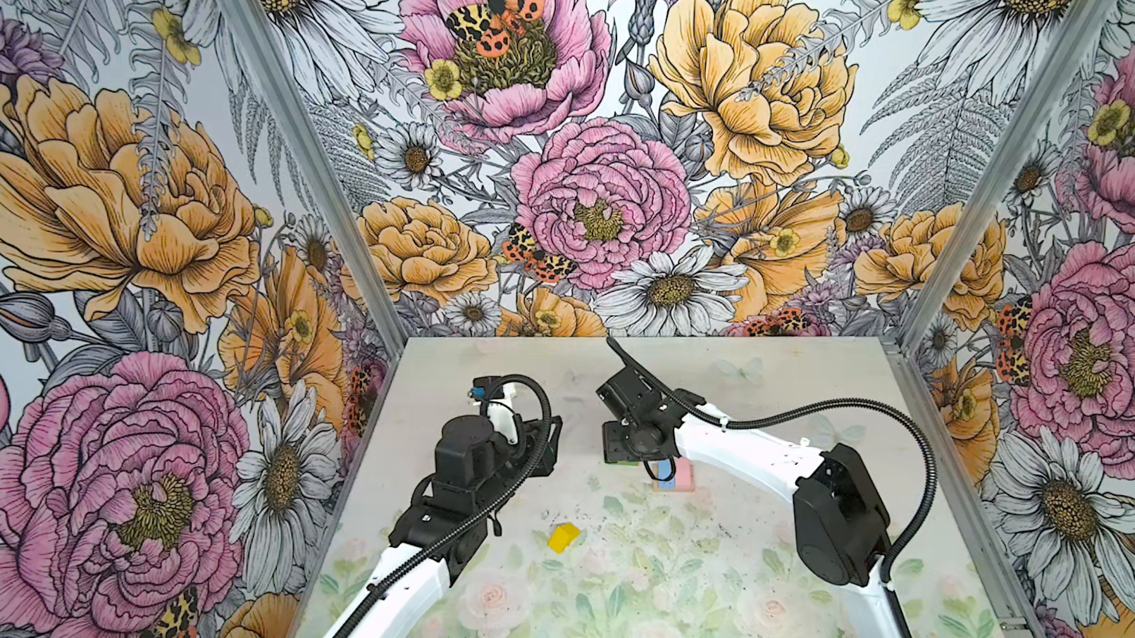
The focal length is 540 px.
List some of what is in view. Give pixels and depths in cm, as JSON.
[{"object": "yellow wood block", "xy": [566, 534], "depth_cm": 91.9}]
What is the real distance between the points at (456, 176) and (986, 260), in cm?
100.0
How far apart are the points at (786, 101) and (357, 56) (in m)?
0.673
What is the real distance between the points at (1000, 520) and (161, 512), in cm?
129.1
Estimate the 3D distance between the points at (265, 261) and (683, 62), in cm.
71.2
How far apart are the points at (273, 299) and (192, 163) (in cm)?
21.4
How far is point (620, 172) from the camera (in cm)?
96.3
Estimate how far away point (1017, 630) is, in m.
0.865
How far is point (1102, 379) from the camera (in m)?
0.774
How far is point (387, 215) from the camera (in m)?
1.012
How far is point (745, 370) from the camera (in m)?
1.178
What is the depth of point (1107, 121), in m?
0.762
